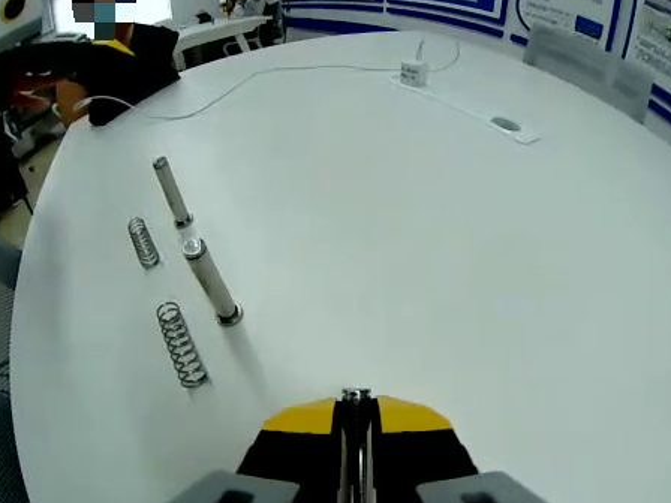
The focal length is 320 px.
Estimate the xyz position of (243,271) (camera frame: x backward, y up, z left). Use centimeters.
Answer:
(-19.7, -1.3, 5.9)

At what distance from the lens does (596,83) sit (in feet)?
1.936

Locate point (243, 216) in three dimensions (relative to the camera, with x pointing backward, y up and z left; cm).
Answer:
(-23.5, 2.7, 7.1)

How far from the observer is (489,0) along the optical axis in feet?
4.808

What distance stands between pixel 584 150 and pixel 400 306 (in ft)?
1.241

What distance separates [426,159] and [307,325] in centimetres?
19.9

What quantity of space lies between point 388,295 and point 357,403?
0.079 meters

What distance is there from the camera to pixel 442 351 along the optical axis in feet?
0.507

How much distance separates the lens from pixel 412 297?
17.9cm

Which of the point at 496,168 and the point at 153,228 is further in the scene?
the point at 496,168

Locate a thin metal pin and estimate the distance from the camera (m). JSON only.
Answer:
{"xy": [354, 406], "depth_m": 0.113}

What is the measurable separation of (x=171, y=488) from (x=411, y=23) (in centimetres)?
298.7

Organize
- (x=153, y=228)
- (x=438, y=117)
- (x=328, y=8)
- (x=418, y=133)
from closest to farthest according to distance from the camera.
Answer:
1. (x=153, y=228)
2. (x=418, y=133)
3. (x=438, y=117)
4. (x=328, y=8)

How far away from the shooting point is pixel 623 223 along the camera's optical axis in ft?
0.715

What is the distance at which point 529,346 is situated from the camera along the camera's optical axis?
0.150 meters

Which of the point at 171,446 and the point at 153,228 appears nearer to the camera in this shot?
the point at 171,446

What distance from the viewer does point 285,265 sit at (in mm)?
200

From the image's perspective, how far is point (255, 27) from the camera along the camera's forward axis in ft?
6.205
